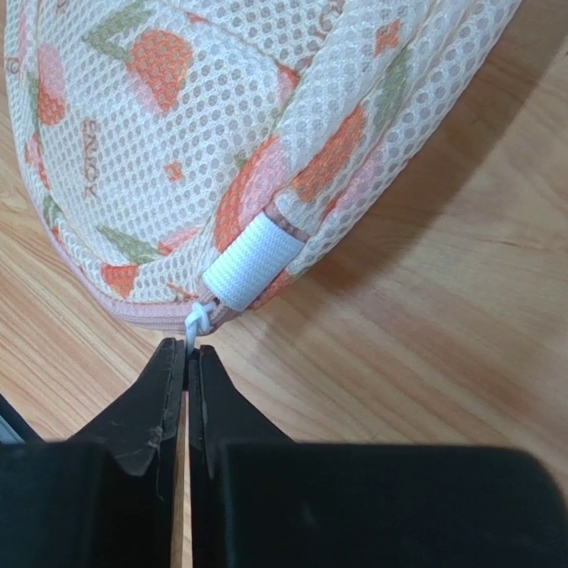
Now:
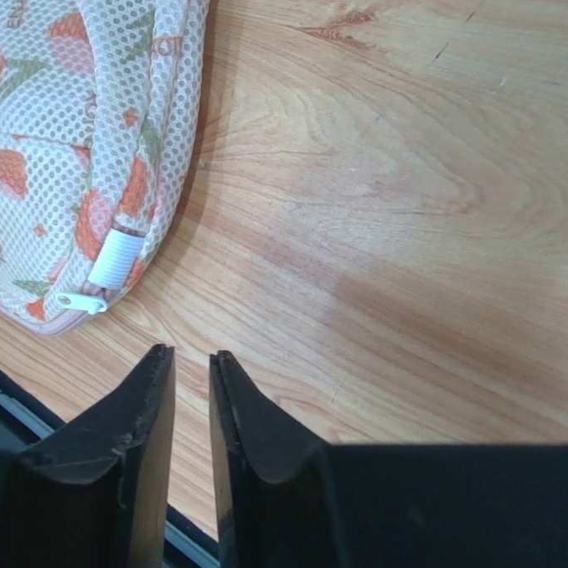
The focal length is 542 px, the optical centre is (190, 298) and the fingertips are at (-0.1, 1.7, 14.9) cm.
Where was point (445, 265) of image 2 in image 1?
[533, 312]
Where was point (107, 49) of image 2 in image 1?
out of view
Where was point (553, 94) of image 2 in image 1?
out of view
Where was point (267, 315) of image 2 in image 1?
[293, 339]
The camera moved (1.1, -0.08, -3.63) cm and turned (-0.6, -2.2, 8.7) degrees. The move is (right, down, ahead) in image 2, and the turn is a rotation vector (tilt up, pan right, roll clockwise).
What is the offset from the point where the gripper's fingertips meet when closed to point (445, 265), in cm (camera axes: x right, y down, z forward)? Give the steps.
Match in image 1: (533, 312)
Lens distortion: small
Without the rotation = (533, 312) rotated by (0.6, 2.2, -8.7) degrees = (561, 252)
Parallax in x = 561 - 445 = 116 px
Pixels from centre = 561 - 190 = 371 px
Depth = (focal length * move right - pixels from centre * move ahead) / parallax = (542 * 1.1 - 371 * (-3.63)) / 116 = (596.2 - (-1346.73)) / 116 = 1942.93 / 116 = 16.7 cm
Right of the camera = (x - centre x) * depth / focal length = (445 - 190) * 16.7 / 542 = 7.9 cm
Down from the camera = (y - centre y) * depth / focal length = (265 - 298) * 16.7 / 542 = -1.0 cm
Offset = (right, down, depth) - fingertips = (7.9, -1.0, 16.7) - (-0.1, 1.7, 14.9) = (8.0, -2.7, 1.8) cm
Would the fingertips close on that exact spot? no
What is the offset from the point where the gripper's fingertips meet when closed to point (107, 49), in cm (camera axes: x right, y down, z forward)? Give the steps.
Match in image 1: out of view, so can't triangulate
Depth by eye ≈ 19.1 cm
Right of the camera = (x - centre x) * depth / focal length = (107 - 190) * 19.1 / 542 = -2.9 cm
Down from the camera = (y - centre y) * depth / focal length = (49 - 298) * 19.1 / 542 = -8.8 cm
Offset = (right, down, depth) - fingertips = (-2.9, -8.8, 19.1) - (-0.1, 1.7, 14.9) = (-2.8, -10.5, 4.2) cm
Would the fingertips close on that exact spot? no
